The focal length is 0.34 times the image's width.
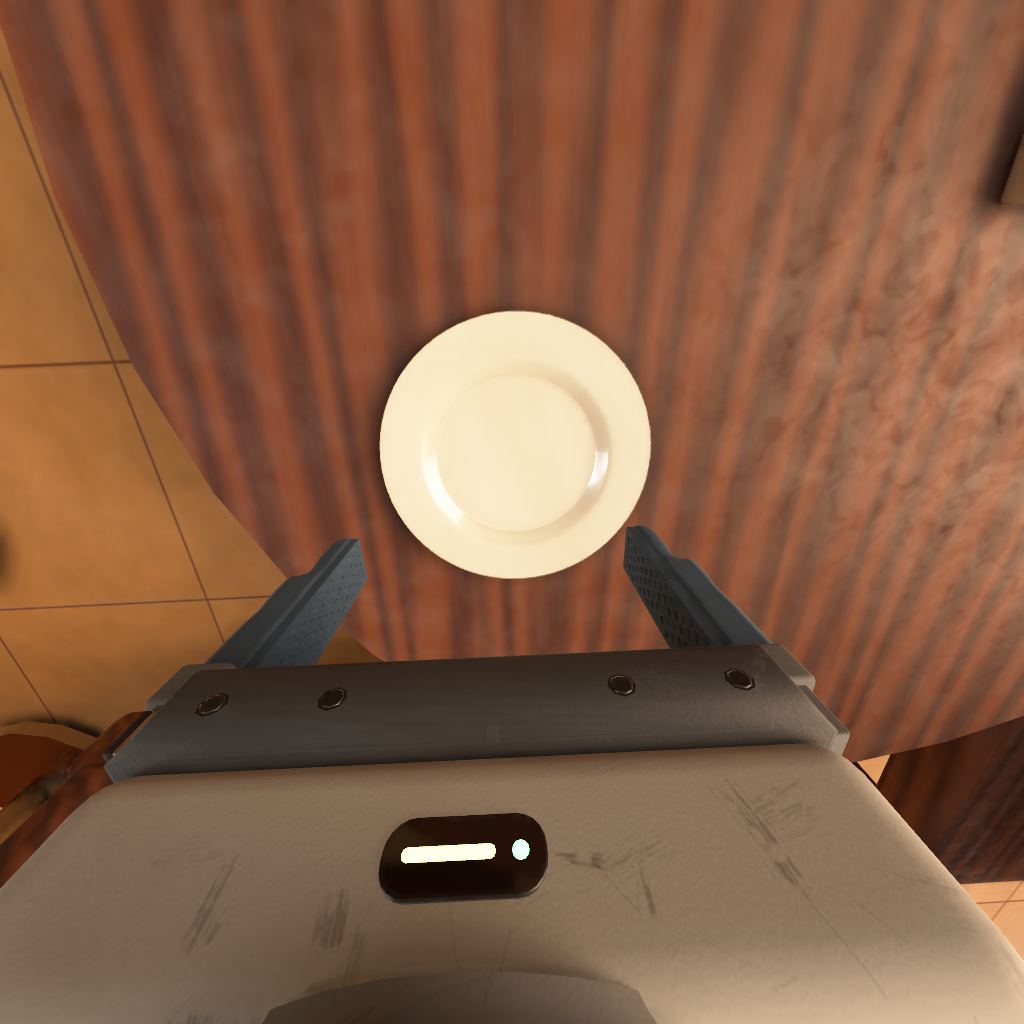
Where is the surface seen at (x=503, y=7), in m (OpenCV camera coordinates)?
(-0.006, -0.353, 0.267)

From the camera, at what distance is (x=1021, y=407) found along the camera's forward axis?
381 millimetres

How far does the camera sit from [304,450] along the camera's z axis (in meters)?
0.38

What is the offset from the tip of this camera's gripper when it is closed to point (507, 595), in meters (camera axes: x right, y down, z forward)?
(0.002, 0.080, 0.281)

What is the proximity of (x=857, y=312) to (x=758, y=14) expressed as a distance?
23.3cm

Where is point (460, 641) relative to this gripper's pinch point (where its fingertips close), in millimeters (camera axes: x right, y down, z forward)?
(-56, 141, 303)

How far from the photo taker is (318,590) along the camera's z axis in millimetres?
123

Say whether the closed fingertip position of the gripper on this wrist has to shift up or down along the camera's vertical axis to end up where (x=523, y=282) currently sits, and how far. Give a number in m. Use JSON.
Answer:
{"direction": "up", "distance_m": 0.215}

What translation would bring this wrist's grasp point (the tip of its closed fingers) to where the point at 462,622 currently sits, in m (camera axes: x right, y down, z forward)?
(-0.052, 0.115, 0.293)

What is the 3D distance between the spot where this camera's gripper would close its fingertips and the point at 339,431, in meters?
0.28

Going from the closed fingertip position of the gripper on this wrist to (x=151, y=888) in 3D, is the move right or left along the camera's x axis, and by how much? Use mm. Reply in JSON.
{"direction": "left", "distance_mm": 33}

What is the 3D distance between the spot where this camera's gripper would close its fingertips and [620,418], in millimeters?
247

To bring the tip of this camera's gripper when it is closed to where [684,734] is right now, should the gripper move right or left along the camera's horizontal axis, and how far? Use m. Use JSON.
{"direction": "right", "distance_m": 0.034}

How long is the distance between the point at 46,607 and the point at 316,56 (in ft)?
4.81

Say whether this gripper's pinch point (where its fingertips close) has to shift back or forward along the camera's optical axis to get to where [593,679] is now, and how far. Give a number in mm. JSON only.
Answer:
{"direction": "back", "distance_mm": 95}

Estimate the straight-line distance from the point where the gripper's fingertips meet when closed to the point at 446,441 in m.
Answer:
0.23

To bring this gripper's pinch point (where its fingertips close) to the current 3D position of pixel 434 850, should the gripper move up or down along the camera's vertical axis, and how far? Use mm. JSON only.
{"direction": "down", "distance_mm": 21}

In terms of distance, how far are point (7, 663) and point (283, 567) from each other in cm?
141.4

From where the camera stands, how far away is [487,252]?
0.32 meters

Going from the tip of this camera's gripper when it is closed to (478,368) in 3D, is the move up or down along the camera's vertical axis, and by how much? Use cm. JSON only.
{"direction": "up", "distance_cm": 14.5}
